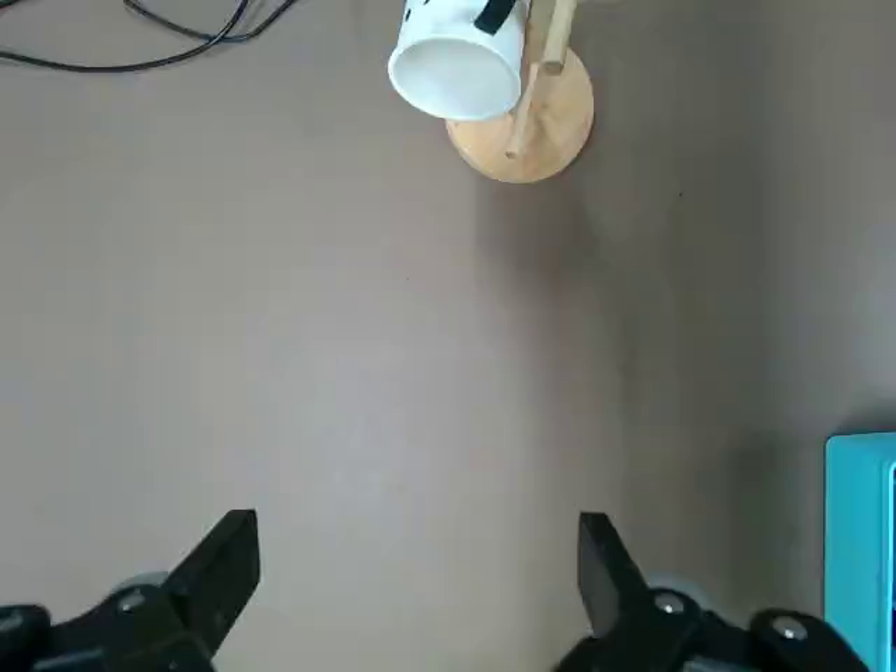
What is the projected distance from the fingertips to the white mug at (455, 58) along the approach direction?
9.0 in.
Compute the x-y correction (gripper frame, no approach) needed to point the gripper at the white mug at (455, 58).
Right by 0.3 in and up by 8.3 in.
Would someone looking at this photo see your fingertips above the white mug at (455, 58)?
No.
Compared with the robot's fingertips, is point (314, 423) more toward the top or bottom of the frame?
Top.
